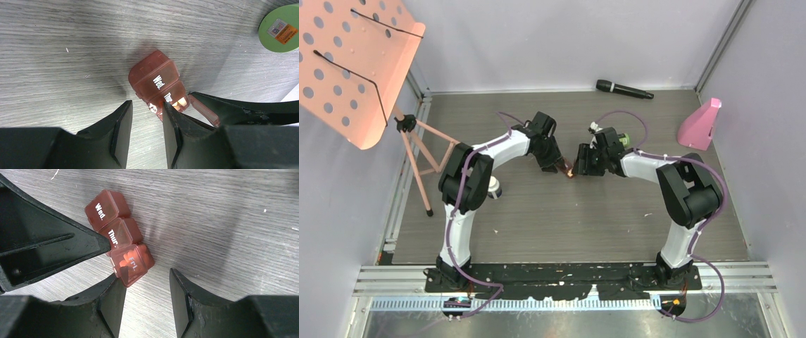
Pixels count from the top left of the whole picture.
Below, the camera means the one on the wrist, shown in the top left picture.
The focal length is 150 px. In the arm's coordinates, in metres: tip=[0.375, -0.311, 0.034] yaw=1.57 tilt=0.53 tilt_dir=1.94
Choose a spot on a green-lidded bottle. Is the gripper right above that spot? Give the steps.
Green-lidded bottle: pixel (280, 28)
Spot straight below the gripper: (146, 103)
Offset right in the image: about 0.163 m
Offset up in the image: about 0.052 m
Image right, in the arm's axes = (cos(yaw), sin(yaw)) = (cos(1.57), sin(1.57)) = (0.001, 1.000)
Image up, in the arm's axes = (-sin(yaw), cos(yaw)) = (-1.000, 0.001)
Move = offset right * image right + offset up * image up = 0.163 * (0.001, 1.000) + 0.052 * (-1.000, 0.001) = (-0.052, 0.163) m
New position = tip + move = (0.375, -0.311) + (-0.052, 0.163) = (0.323, -0.148) m
Length of the move = sqrt((-0.052)^2 + 0.163^2) = 0.171 m
Lined up (within 0.02 m)? 0.171 >= 0.02, so no
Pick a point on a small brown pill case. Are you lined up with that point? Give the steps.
Small brown pill case: pixel (157, 82)
Spot straight below the gripper: (146, 103)
Offset right in the image: about 0.007 m
Offset up in the image: about 0.029 m
Image right, in the arm's axes = (cos(yaw), sin(yaw)) = (cos(1.57), sin(1.57)) = (0.001, 1.000)
Image up, in the arm's axes = (-sin(yaw), cos(yaw)) = (-1.000, 0.001)
Move = offset right * image right + offset up * image up = 0.007 * (0.001, 1.000) + 0.029 * (-1.000, 0.001) = (-0.029, 0.007) m
New position = tip + move = (0.375, -0.311) + (-0.029, 0.007) = (0.346, -0.304) m
Length of the move = sqrt((-0.029)^2 + 0.007^2) = 0.030 m
Lined up (within 0.02 m)? 0.030 >= 0.02, so no
